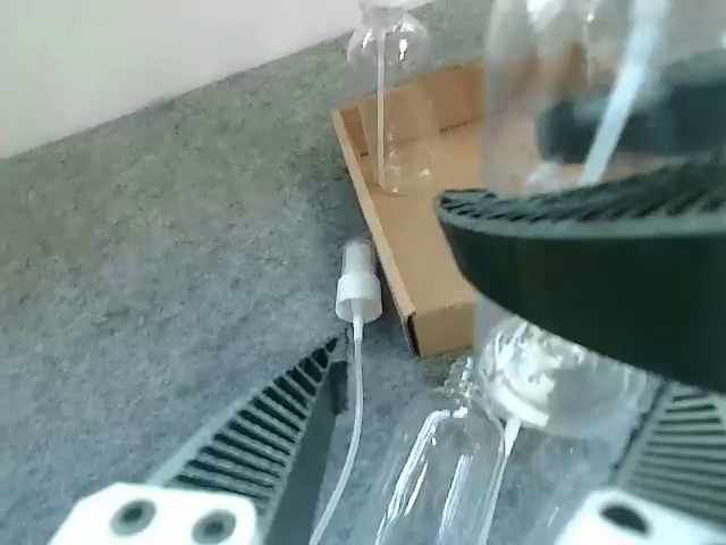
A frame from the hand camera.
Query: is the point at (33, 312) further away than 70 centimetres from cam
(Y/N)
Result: N
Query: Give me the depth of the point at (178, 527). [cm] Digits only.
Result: 7.1
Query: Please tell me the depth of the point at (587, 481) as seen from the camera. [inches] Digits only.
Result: 7.8
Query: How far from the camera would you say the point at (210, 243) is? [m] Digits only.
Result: 0.306
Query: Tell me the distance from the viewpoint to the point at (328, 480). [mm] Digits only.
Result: 216
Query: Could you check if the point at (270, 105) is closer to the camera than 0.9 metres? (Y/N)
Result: Y
